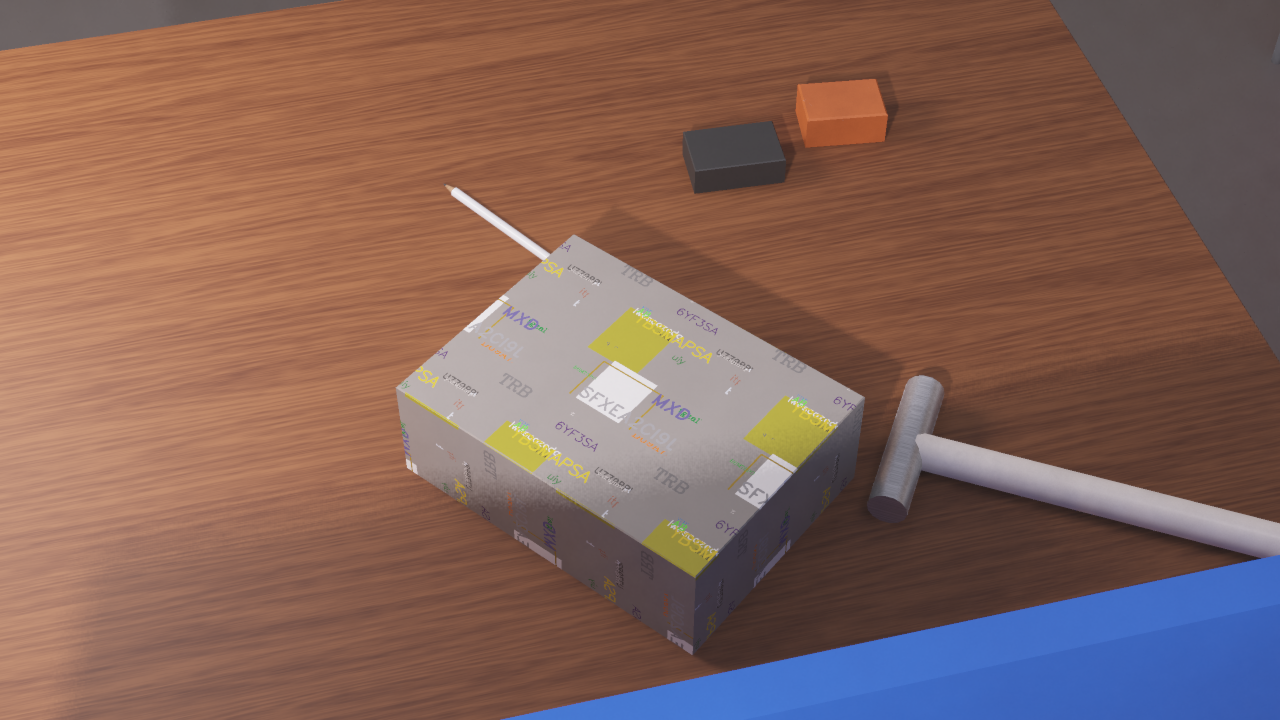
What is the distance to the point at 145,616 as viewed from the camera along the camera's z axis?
3.927 ft

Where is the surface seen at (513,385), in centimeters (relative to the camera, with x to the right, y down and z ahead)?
(-8.1, 1.6, 121.6)

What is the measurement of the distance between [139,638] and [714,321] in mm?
418

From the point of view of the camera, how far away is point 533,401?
47.53 inches

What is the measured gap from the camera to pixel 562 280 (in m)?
1.279

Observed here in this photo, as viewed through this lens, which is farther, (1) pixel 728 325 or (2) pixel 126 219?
(2) pixel 126 219

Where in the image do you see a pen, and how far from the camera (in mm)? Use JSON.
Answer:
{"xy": [498, 222], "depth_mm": 1427}

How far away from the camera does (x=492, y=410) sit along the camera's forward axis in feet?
3.944

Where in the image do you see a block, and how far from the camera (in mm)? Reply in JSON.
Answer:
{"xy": [841, 113], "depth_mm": 1476}

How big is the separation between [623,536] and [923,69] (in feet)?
1.943

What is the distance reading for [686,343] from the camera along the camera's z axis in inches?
48.86

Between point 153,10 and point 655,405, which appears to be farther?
point 153,10

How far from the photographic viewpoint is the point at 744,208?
1447 mm

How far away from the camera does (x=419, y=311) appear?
1.375 m

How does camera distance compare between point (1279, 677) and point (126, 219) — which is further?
point (126, 219)

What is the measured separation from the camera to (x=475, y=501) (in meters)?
1.241

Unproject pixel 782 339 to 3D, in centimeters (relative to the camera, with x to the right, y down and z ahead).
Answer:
(10.2, -1.5, 135.7)

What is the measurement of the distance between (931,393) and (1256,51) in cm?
193.2

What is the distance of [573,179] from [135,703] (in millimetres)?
534
